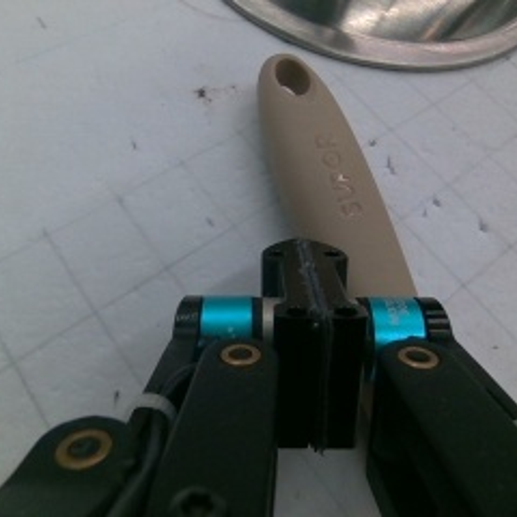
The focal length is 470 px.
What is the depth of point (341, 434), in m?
0.072
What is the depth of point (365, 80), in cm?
14.9
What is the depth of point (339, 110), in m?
0.110
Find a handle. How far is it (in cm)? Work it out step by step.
Pixel: (332, 199)
Opposite edges: (281, 202), (366, 166)
Span in the image = sqrt((366 - 281)^2 + (202 - 166)^2) = 92 px
Physical span: about 2.0 cm
Distance = focal length * physical span / span in the image = 470 * 2.0 / 92 = 10.2 cm
